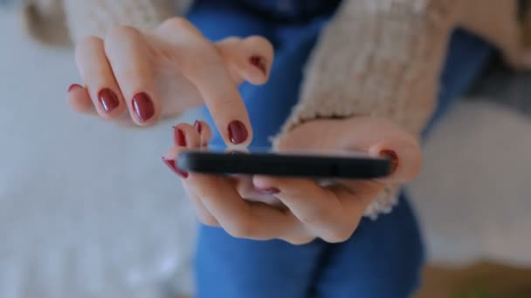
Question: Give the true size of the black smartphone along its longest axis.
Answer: 14.0 cm

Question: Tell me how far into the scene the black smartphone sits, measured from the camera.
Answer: 55.4 cm

